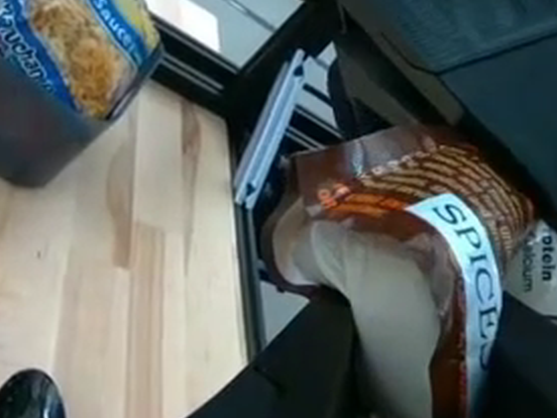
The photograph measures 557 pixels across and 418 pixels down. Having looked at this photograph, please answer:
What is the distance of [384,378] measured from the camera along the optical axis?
8.6 cm

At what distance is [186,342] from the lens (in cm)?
45.2

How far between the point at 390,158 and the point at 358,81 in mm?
48

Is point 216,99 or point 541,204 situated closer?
point 541,204

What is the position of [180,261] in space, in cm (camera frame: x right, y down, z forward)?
(-7.1, 3.8, 49.5)

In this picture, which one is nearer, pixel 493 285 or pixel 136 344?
pixel 493 285

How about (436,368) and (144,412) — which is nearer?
(436,368)

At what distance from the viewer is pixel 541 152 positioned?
10.0 cm

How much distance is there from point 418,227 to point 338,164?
0.022m

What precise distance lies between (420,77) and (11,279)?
341 mm

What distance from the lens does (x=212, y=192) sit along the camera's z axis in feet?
1.877

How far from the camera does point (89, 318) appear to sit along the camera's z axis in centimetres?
41.2

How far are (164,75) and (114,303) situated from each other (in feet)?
0.864

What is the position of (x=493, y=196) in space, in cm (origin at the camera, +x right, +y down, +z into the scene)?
(3.2, -0.2, 9.5)

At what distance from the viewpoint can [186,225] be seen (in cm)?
52.4

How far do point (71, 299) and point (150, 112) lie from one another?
0.220 m

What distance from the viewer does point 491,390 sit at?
0.078 metres

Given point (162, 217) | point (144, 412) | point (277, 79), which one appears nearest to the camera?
point (144, 412)

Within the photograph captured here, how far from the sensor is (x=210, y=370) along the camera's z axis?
0.451m

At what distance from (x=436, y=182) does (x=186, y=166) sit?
0.488m

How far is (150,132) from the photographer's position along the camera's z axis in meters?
0.564

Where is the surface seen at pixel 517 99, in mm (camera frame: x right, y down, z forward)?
(39, -18, 102)

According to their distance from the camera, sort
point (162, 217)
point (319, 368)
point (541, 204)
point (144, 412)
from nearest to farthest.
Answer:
1. point (319, 368)
2. point (541, 204)
3. point (144, 412)
4. point (162, 217)
